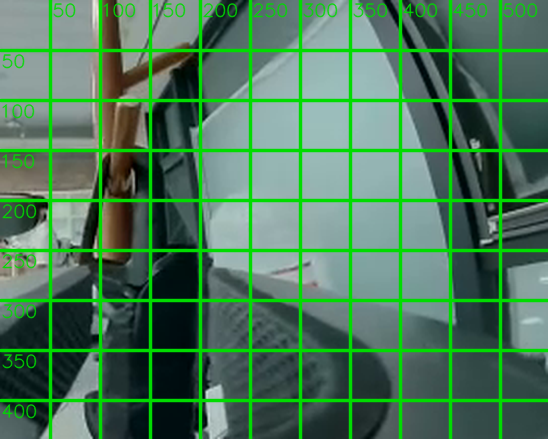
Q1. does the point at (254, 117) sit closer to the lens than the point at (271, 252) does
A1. Nope

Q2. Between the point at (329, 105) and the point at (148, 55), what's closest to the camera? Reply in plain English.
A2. That's the point at (329, 105).

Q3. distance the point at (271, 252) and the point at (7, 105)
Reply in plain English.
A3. I'd say 3.56 m.

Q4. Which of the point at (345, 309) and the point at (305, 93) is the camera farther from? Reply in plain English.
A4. Looks like the point at (305, 93).

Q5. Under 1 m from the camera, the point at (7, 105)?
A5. Nope

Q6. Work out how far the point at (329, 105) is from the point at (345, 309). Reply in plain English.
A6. Around 1.29 m.

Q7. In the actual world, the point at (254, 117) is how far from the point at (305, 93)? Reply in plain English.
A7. Roughly 0.41 m.

